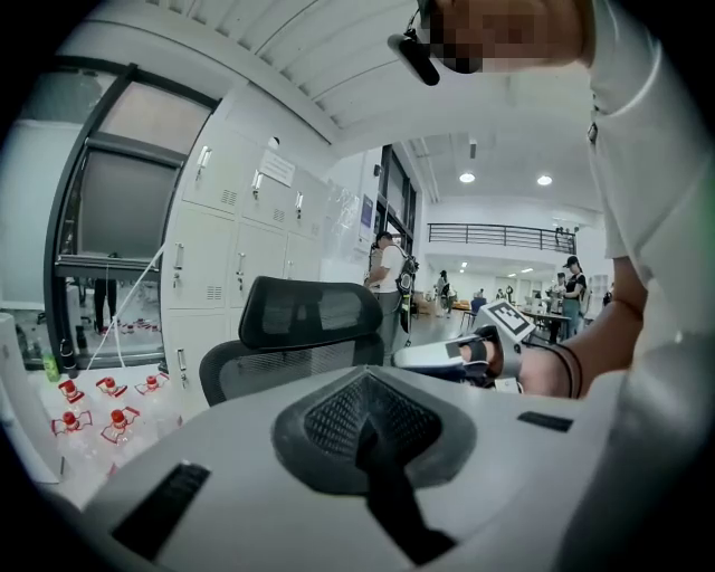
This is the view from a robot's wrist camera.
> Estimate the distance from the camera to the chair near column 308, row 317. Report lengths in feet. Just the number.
1.3
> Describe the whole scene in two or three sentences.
A fisheye view shows a bright indoor space with a black mesh office chair in front of pale lockers, and large clear bottles with red caps on the left. A person in a light top leans in on the right, with a device bearing a black and white square marker near their hand. Other people stand further back in the room, below a balcony with a dark railing.
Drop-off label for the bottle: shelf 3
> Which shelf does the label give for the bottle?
The label gives shelf 3 for the bottle.
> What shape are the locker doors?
Rectangular
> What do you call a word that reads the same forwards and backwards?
A palindrome
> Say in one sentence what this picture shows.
It shows a wide fisheye view of a busy white room with lockers, an office chair and several people.
